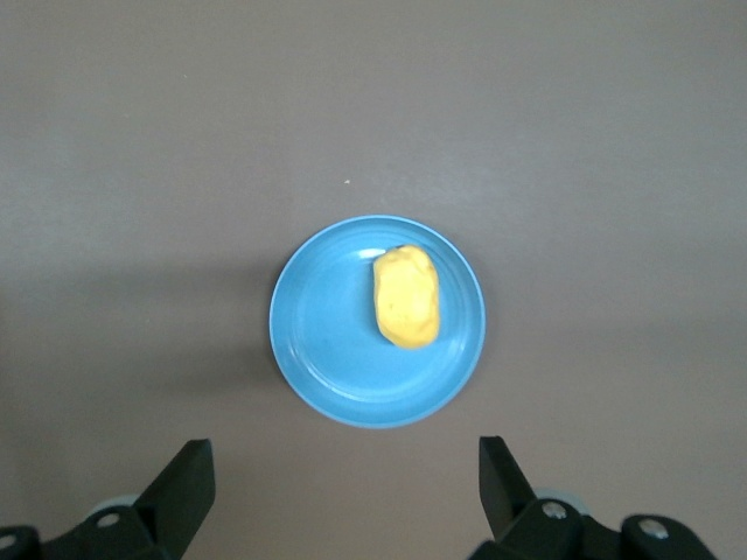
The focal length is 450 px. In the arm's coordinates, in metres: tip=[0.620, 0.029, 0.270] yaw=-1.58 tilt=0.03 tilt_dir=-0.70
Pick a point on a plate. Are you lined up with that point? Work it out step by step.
Plate: at (333, 338)
Going straight down, the gripper lands at: (356, 319)
Offset right in the image ~ -0.023 m
Offset up in the image ~ -0.018 m
Image right, in the arm's axes = (cos(yaw), sin(yaw)) = (cos(-1.58), sin(-1.58)) = (-0.009, -1.000)
Image up, in the arm's axes = (-sin(yaw), cos(yaw)) = (1.000, -0.009)
Move = offset right * image right + offset up * image up = -0.023 * (-0.009, -1.000) + (-0.018) * (1.000, -0.009) = (-0.018, 0.023) m
Goal = tip + move = (0.620, 0.029) + (-0.018, 0.023) = (0.602, 0.052) m
Length of the move = sqrt((-0.018)**2 + 0.023**2) = 0.029 m
Lined up (within 0.02 m)? 0.029 >= 0.02, so no
